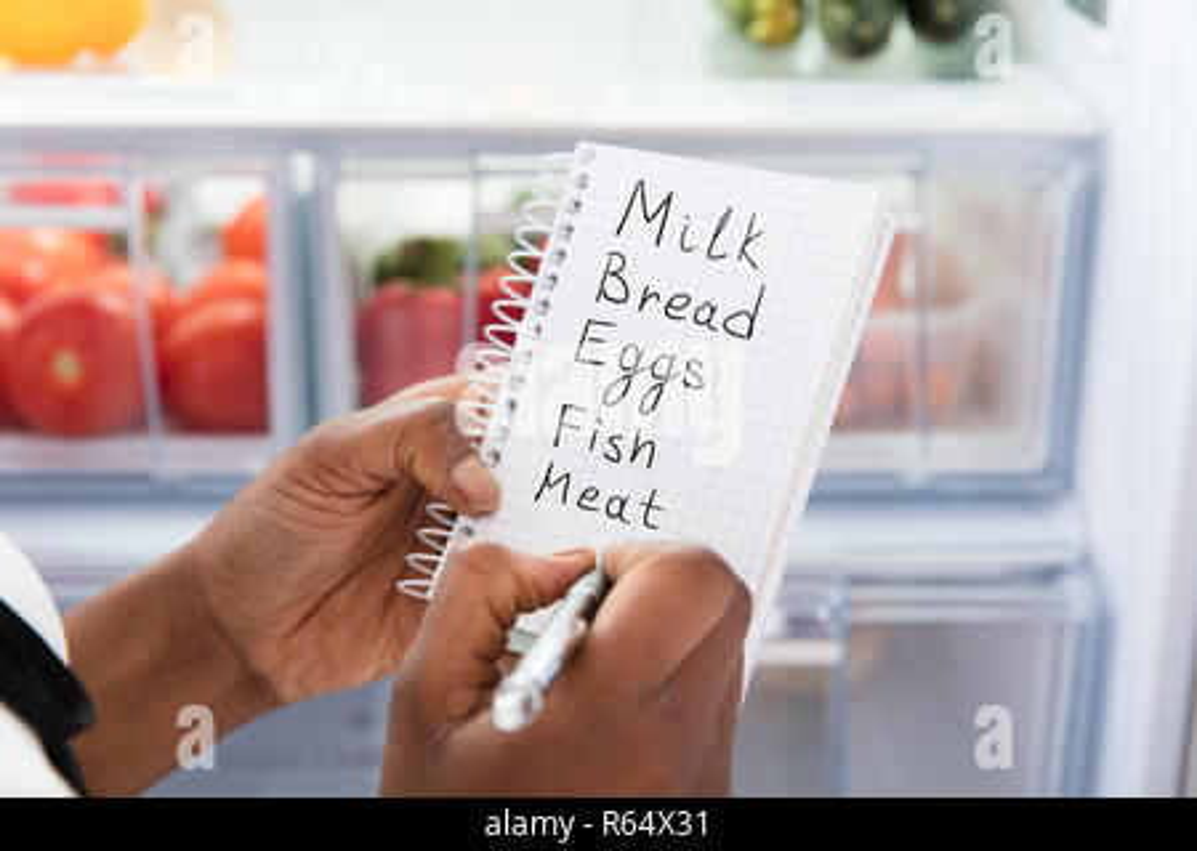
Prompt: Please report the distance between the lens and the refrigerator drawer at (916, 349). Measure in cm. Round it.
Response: 101 cm

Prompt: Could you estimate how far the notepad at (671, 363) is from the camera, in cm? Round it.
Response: 64 cm

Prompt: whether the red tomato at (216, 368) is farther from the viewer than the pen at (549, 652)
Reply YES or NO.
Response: YES

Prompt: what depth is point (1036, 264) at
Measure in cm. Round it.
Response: 100 cm

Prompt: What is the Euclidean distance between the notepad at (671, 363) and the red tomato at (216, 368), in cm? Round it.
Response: 41 cm

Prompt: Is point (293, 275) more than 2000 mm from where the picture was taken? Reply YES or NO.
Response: NO

